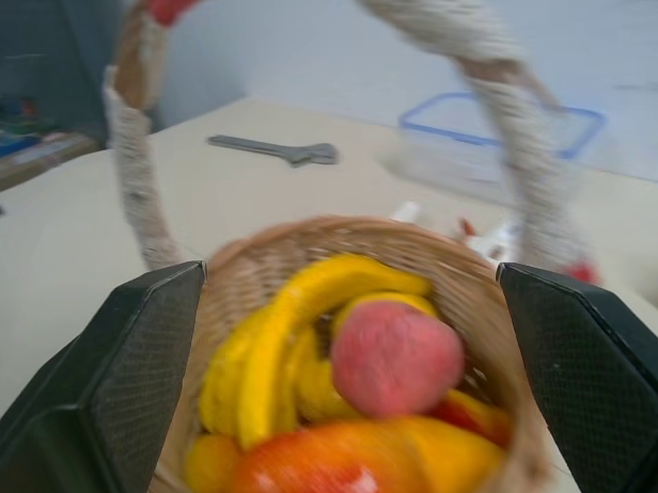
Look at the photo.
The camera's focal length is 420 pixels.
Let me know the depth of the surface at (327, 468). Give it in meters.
Roughly 0.158 m.
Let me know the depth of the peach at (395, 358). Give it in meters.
Roughly 0.199 m.
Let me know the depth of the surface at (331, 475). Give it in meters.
Roughly 0.156 m.
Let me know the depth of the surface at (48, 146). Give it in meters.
Roughly 0.948 m.
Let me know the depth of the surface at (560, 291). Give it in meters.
Roughly 0.077 m.
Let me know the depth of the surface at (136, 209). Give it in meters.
Roughly 0.182 m.
